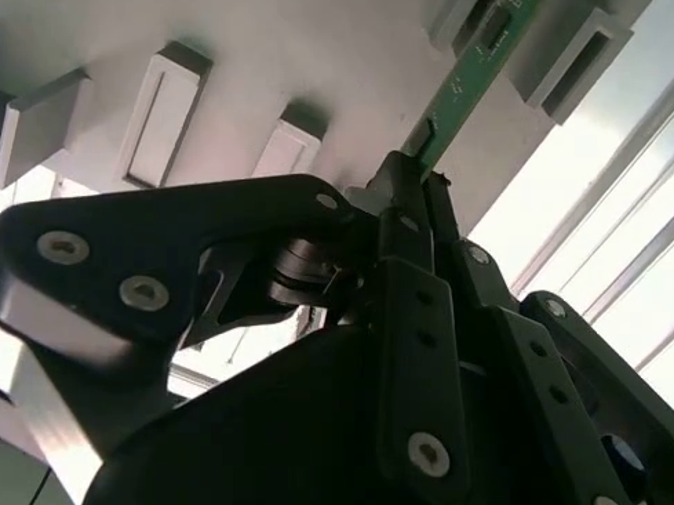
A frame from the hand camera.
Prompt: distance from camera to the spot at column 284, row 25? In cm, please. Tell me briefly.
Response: 18.5 centimeters.

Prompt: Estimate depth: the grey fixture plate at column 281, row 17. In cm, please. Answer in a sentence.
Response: I'd say 18.3 centimeters.

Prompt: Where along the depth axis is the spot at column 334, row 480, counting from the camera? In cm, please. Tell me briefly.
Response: Maybe 6.7 centimeters.

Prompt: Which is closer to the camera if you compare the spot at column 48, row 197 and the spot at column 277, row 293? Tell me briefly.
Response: Looks like the spot at column 277, row 293.

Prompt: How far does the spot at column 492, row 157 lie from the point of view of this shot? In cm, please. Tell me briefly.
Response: Maybe 20.5 centimeters.

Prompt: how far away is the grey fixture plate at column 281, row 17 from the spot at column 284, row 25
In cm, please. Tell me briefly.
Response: Just about 0.3 centimeters.

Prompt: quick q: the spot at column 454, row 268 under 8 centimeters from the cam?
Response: No

